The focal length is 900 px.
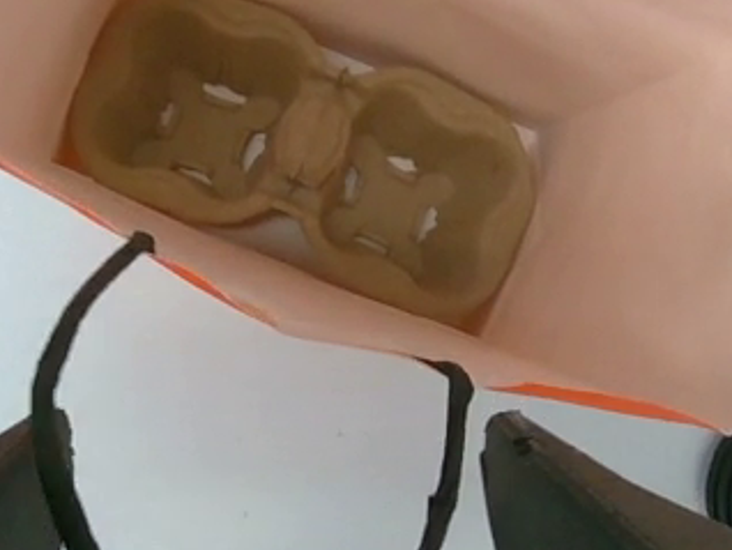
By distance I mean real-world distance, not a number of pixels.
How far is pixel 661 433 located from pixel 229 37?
0.979 ft

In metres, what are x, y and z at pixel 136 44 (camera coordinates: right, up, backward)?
(-0.105, 0.105, -0.409)

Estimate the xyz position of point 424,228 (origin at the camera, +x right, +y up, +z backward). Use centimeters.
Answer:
(2.8, 2.2, -44.9)

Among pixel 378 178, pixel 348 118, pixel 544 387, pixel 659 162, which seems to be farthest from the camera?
pixel 378 178

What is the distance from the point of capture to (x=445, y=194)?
17.72 inches

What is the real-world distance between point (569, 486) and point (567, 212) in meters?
0.286

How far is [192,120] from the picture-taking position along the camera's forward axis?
0.436m

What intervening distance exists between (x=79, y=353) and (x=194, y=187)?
11.0cm

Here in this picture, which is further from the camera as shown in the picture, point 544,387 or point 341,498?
point 341,498

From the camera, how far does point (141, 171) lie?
400 mm

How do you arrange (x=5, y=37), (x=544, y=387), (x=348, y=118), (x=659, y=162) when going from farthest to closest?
(x=348, y=118), (x=659, y=162), (x=5, y=37), (x=544, y=387)

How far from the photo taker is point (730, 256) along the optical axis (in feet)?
0.798

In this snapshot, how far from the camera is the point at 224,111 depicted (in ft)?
1.439

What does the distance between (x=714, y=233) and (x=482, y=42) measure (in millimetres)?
150

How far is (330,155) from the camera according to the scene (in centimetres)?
40.4

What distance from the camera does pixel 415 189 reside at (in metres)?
0.450

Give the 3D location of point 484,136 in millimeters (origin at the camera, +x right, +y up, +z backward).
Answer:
(54, 64, -428)

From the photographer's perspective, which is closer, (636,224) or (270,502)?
(636,224)

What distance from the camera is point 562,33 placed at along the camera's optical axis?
13.11 inches

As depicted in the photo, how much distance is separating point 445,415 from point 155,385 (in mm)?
150

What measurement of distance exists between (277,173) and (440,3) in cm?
10.6

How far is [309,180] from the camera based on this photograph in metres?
0.405
